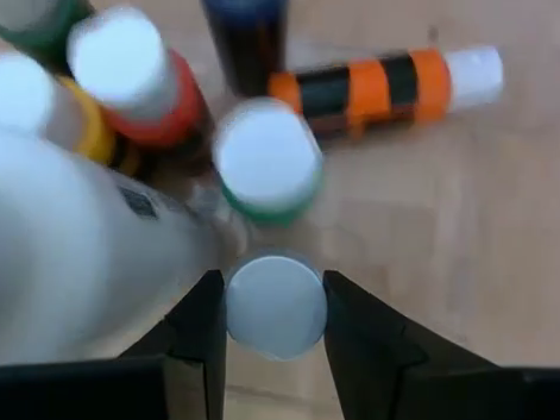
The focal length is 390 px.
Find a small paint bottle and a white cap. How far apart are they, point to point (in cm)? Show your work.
Small paint bottle: at (415, 85), depth ≈ 16.2 cm
White cap: at (476, 64), depth ≈ 17.1 cm
Gap in the image plane ≈ 3.4 cm
Depth gap = 17.1 - 16.2 = 0.9 cm
Total distance = √(gap in the image plane² + depth gap²) = √(3.4² + 0.9²) = 3.5 cm
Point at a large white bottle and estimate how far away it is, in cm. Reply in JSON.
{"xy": [24, 250], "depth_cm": 6.2}
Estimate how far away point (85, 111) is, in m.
0.12
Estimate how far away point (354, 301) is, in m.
0.08
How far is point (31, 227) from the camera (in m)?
0.06
